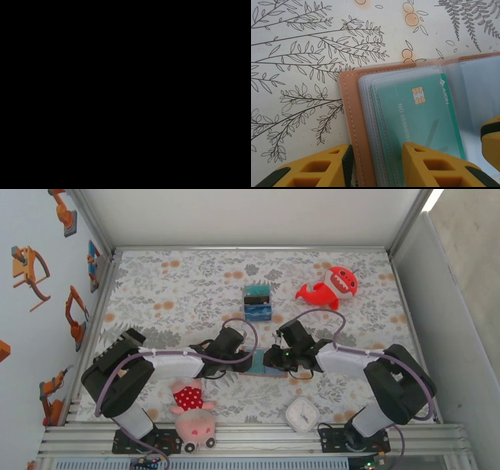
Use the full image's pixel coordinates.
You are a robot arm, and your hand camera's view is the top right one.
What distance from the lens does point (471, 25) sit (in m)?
0.145

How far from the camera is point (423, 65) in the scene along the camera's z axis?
12.1 cm

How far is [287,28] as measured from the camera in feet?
0.301

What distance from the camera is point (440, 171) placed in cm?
6.0

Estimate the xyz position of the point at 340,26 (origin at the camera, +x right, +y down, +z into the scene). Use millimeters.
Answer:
(-22, -45, 103)

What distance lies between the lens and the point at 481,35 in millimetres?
148

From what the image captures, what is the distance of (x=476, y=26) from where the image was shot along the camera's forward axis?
14.7cm

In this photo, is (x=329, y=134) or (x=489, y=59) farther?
(x=489, y=59)

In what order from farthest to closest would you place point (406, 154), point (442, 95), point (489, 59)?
point (489, 59)
point (442, 95)
point (406, 154)

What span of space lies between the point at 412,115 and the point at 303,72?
0.244 feet

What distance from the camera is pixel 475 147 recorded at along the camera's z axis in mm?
126

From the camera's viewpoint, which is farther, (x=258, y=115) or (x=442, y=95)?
(x=442, y=95)

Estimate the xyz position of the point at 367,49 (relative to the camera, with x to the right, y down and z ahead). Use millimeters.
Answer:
(-4, -31, 108)

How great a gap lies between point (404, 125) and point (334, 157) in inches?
1.89

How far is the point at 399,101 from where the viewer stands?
0.327 ft

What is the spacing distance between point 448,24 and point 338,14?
0.318ft

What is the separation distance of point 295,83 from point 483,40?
0.171 m
